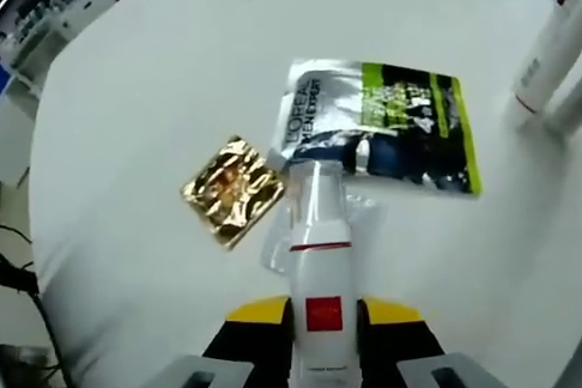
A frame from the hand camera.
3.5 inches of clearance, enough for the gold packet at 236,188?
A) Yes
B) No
A
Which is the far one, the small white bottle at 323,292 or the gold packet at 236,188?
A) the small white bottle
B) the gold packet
B
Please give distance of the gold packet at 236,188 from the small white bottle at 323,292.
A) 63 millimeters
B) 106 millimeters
B
